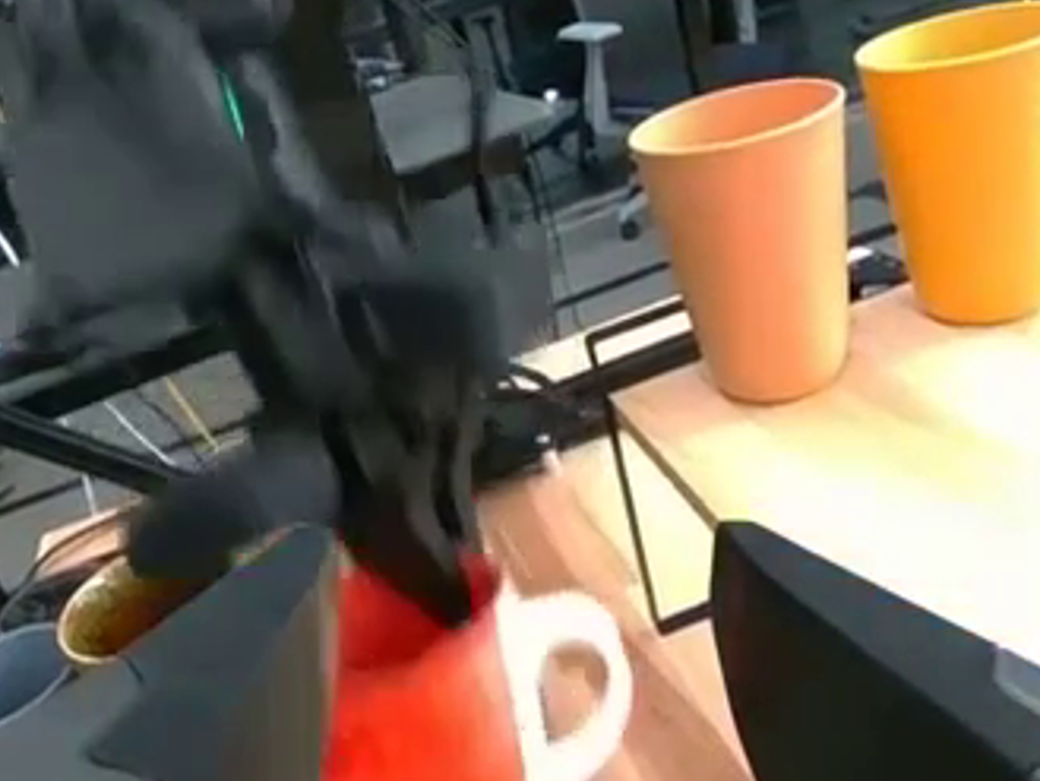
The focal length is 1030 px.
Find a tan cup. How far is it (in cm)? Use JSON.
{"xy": [741, 150], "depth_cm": 39.4}
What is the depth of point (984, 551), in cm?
34.1
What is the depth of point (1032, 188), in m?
0.44
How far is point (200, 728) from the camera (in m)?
0.06
